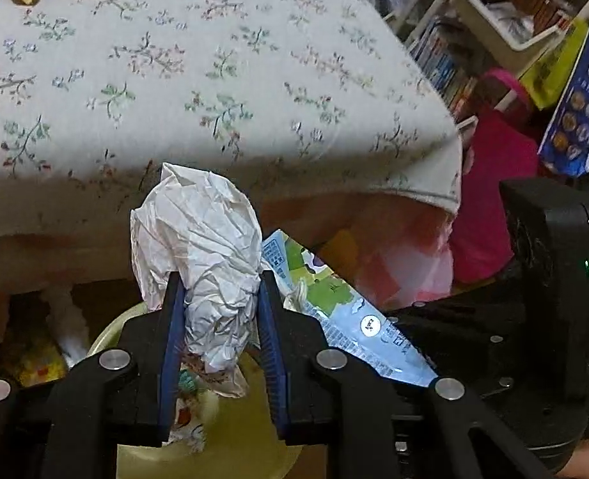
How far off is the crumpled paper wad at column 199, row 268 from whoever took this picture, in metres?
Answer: 0.115 metres from the camera.
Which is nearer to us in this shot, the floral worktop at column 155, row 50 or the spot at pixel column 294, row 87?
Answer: Pretty sure it's the floral worktop at column 155, row 50.
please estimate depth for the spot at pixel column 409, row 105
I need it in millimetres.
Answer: Depth: 344 millimetres.
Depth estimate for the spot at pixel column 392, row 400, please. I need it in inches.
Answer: Approximately 3.0 inches.
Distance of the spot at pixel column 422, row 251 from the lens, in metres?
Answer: Somewhere near 0.456 metres.
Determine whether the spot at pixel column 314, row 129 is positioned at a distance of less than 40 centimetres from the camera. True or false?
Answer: True.
